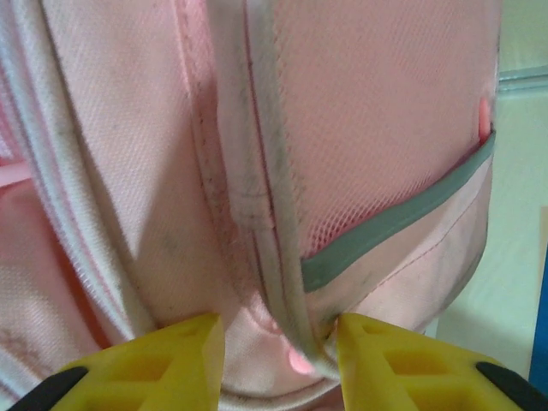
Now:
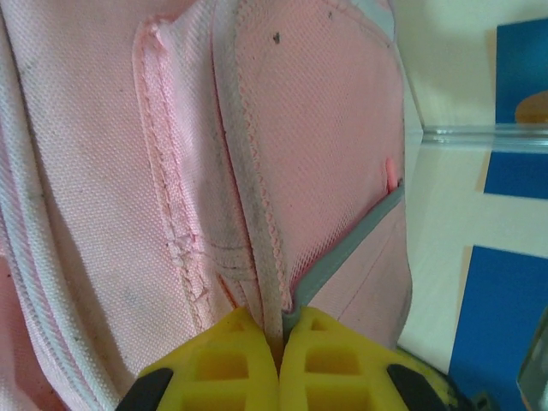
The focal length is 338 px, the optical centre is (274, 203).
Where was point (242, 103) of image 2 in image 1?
moved
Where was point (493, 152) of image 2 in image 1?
out of view
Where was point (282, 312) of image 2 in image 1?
moved
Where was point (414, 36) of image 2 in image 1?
out of view
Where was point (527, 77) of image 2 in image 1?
out of view
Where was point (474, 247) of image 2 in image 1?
out of view
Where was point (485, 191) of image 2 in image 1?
out of view
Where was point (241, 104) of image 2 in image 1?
moved
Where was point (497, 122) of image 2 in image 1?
out of view
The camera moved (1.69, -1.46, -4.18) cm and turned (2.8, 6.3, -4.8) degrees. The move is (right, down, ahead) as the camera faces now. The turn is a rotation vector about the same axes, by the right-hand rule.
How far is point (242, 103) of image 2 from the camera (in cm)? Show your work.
Same point in image 1: it moved, so can't triangulate
Depth ≈ 7.3 cm
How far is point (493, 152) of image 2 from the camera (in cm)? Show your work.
Same point in image 1: out of view, so can't triangulate
Depth ≈ 70.4 cm
